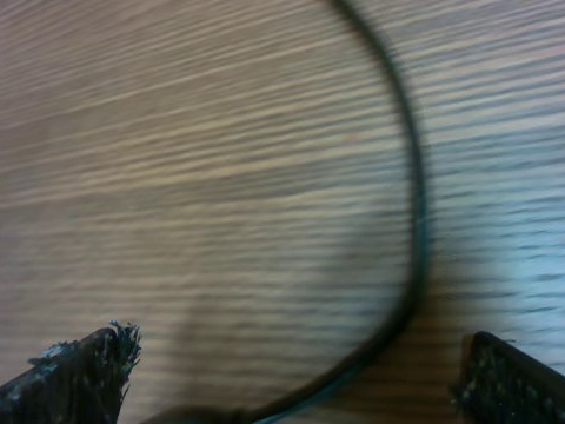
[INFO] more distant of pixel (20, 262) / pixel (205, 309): pixel (20, 262)
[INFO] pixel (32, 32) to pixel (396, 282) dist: 0.223 m
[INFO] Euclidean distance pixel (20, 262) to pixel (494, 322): 0.184 m
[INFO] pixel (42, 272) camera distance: 0.163 m
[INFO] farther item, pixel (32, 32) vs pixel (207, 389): pixel (32, 32)
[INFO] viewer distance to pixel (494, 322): 0.098 m
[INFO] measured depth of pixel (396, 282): 0.110 m
